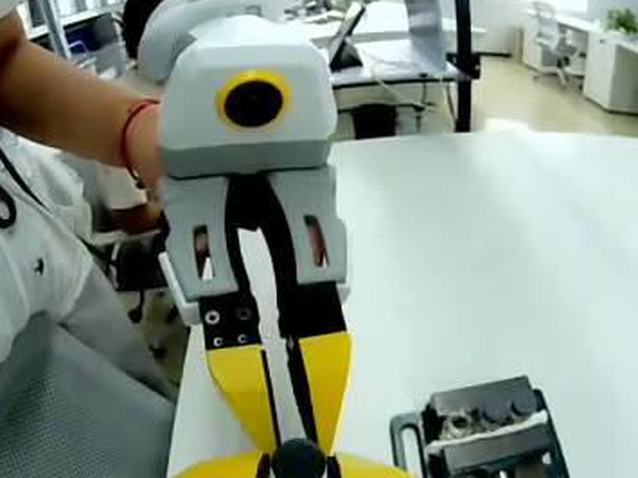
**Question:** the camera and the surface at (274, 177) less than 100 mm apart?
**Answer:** No.

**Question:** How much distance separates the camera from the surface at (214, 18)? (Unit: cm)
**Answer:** Approximately 14.9 cm.

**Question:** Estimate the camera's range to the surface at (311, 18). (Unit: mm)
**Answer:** Approximately 2562 mm.

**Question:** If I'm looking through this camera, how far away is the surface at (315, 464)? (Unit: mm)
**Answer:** Approximately 102 mm.

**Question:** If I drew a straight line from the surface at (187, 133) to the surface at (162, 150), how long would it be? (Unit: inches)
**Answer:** Approximately 0.6 in.

